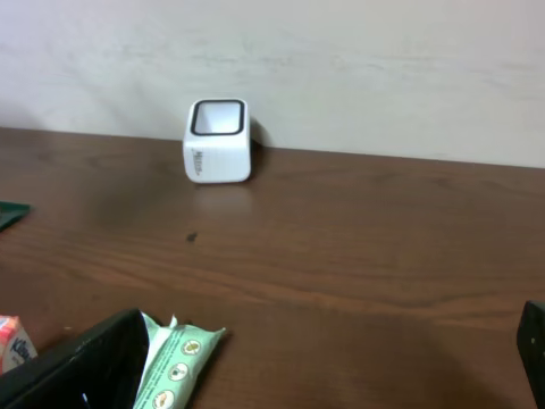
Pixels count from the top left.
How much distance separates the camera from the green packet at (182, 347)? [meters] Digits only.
0.25
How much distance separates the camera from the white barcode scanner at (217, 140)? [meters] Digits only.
0.49
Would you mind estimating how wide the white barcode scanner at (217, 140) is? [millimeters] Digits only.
88
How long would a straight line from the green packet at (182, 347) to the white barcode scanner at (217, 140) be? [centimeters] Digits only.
30
